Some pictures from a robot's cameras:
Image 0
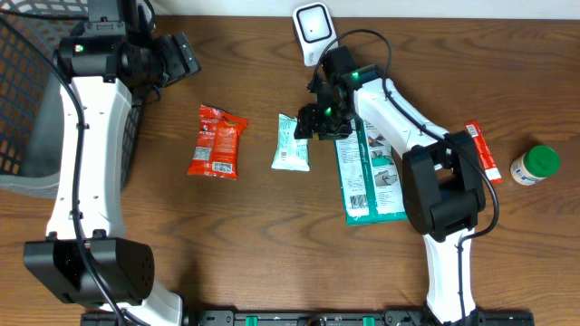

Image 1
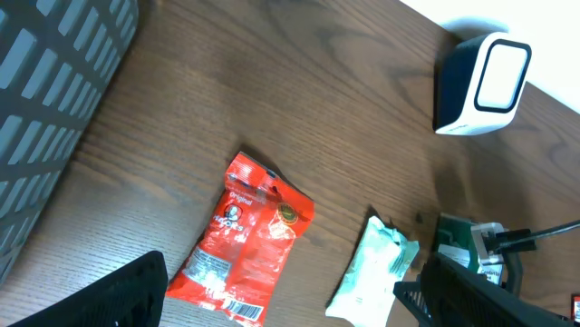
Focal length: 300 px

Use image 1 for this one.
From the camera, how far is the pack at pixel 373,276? Roughly 0.382 m
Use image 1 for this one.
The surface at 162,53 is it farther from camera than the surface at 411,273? No
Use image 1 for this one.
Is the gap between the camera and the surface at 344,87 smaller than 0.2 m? No
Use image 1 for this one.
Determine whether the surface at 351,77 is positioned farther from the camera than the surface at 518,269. Yes
